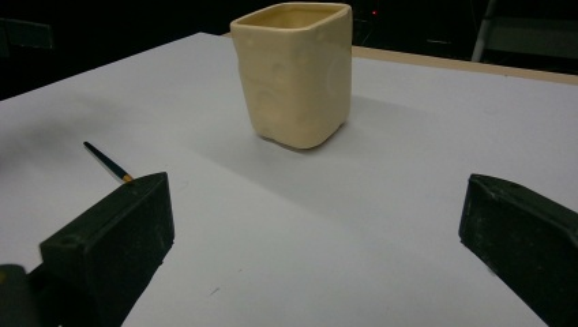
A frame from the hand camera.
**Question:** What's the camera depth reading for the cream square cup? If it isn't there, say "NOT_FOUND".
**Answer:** 0.225 meters

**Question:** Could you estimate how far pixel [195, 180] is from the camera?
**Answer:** 0.265 meters

